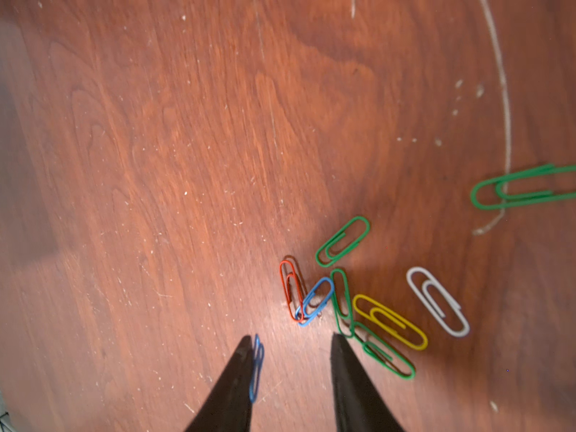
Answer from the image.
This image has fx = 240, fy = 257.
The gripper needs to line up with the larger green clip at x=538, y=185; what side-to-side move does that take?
Close to 2.7 in to the right.
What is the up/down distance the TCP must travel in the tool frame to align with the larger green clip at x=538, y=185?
About 2.5 in up.
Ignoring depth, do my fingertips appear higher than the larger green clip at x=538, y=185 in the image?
No.
